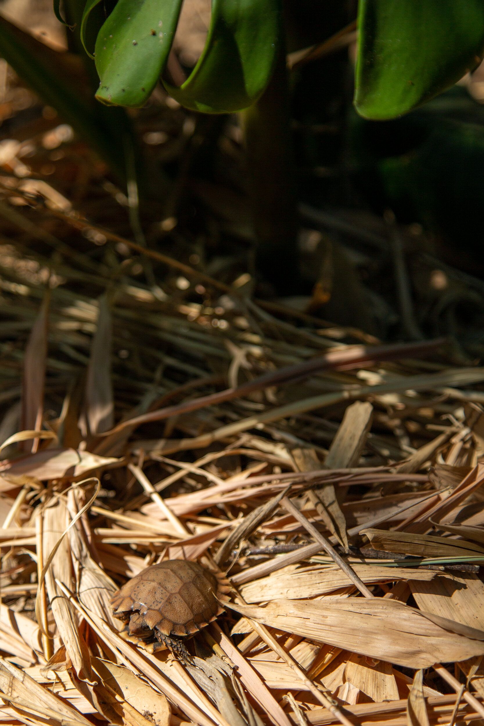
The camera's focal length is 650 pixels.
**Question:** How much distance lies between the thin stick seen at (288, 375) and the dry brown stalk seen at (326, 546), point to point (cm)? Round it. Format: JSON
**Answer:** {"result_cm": 11}

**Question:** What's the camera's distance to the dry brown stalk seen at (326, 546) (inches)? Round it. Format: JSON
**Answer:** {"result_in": 12}

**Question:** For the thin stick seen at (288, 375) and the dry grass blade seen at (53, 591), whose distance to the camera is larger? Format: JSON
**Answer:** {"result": "thin stick"}

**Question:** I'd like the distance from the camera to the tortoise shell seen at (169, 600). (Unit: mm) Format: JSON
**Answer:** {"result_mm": 309}

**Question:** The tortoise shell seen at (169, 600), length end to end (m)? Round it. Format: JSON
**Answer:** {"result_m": 0.06}

